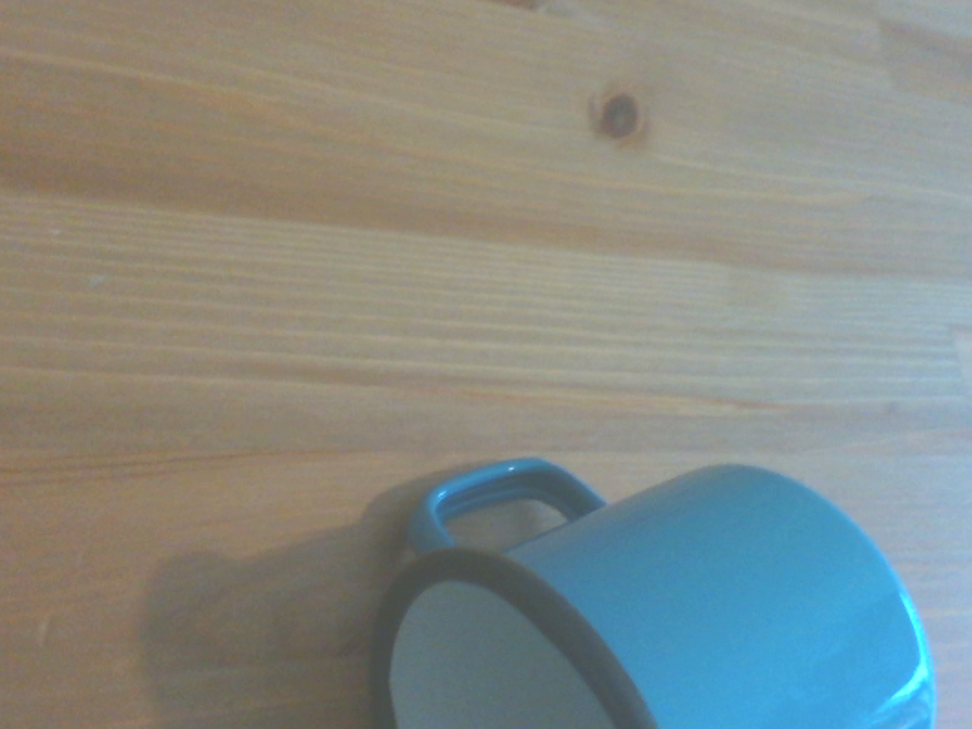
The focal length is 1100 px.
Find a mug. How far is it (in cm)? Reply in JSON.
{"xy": [693, 625], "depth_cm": 19.0}
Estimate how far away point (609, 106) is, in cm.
34.1
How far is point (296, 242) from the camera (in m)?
0.273
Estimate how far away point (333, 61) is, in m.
0.299
